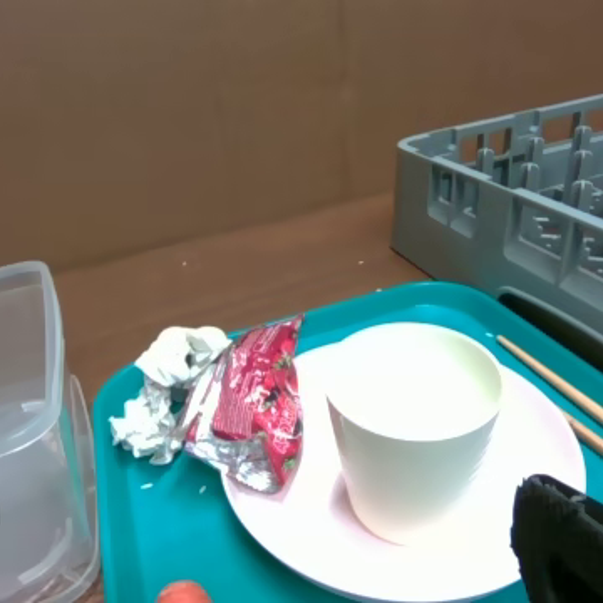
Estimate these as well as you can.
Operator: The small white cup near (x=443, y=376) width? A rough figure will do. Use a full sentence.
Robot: The small white cup near (x=443, y=376) measures 6 centimeters across.
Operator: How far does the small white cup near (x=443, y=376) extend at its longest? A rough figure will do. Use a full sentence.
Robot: The estimate for the length of the small white cup near (x=443, y=376) is 10 centimeters.
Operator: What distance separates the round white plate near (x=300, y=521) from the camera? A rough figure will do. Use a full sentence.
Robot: The distance between the camera and the round white plate near (x=300, y=521) comes out to 27 centimeters.
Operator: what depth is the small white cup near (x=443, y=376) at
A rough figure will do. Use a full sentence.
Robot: From where the picture was taken, the small white cup near (x=443, y=376) is about 25 centimeters away.
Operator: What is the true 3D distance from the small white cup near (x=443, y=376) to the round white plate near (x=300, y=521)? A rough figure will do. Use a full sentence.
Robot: The vector from the small white cup near (x=443, y=376) to the round white plate near (x=300, y=521) has a length of 10 centimeters.
